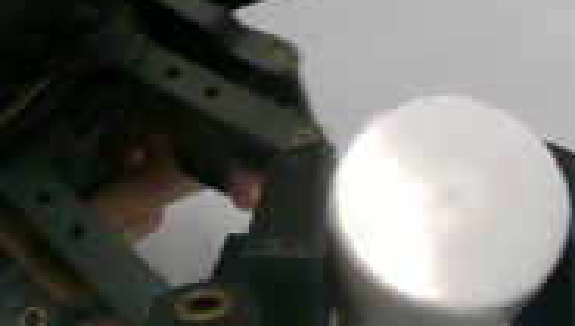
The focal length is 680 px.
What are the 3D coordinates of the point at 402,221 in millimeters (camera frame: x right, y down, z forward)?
(13, 7, 76)

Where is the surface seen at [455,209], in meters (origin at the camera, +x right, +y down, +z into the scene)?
(0.019, 0.005, 0.077)

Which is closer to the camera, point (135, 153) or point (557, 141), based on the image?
point (135, 153)

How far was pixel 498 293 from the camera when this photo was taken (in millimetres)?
72

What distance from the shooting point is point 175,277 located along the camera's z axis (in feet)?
0.953

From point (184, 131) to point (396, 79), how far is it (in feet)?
0.733

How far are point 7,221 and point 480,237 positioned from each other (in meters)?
0.108

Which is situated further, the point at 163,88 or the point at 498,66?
the point at 498,66

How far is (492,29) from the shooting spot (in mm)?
378

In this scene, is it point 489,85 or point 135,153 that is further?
point 489,85

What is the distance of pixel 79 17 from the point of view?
15.6 cm

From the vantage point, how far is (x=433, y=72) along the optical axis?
0.359 m

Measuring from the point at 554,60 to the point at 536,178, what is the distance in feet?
0.949

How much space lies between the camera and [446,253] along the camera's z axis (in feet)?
0.244

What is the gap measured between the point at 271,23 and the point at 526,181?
38.5cm

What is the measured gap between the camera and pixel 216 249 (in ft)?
0.975

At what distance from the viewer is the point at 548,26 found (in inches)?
14.35
